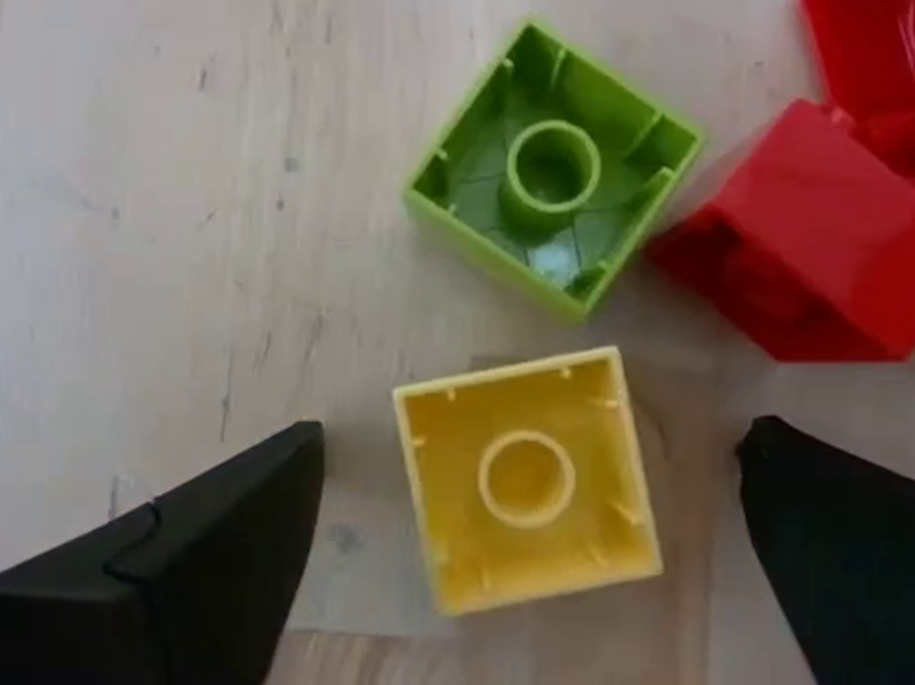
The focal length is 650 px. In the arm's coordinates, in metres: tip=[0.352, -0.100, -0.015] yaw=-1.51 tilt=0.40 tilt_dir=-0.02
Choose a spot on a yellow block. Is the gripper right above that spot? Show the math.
Yellow block: at (526, 476)
Spot straight below the gripper: (528, 444)
Gap right in the picture ≈ -0.003 m
Gap up in the picture ≈ -0.002 m
Picture right, in the arm's axes = (cos(yaw), sin(yaw)) = (cos(-1.51), sin(-1.51)) = (0.061, -0.998)
Picture up, in the arm's axes = (-sin(yaw), cos(yaw)) = (0.998, 0.061)
Move = gap right × picture right + gap up × picture up = -0.003 × (0.061, -0.998) + (-0.002) × (0.998, 0.061) = (-0.002, 0.003) m
Target = tip + move = (0.352, -0.100) + (-0.002, 0.003) = (0.350, -0.097) m
Distance to move = √((-0.002)² + 0.003²) = 0.004 m
Lined up (within 0.02 m)? 0.004 < 0.02, so yes
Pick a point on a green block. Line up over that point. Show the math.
Green block: at (554, 168)
Spot straight below the gripper: (528, 444)
Gap right in the picture ≈ 0.002 m
Gap up in the picture ≈ 0.043 m
Picture right, in the arm's axes = (cos(yaw), sin(yaw)) = (cos(-1.51), sin(-1.51)) = (0.061, -0.998)
Picture up, in the arm's axes = (-sin(yaw), cos(yaw)) = (0.998, 0.061)
Move = gap right × picture right + gap up × picture up = 0.002 × (0.061, -0.998) + 0.043 × (0.998, 0.061) = (0.043, 0.001) m
Target = tip + move = (0.352, -0.100) + (0.043, 0.001) = (0.395, -0.099) m
Distance to move = √(0.043² + 0.001²) = 0.043 m
Already lined up (within 0.02 m)? 0.043 ≥ 0.02, so no
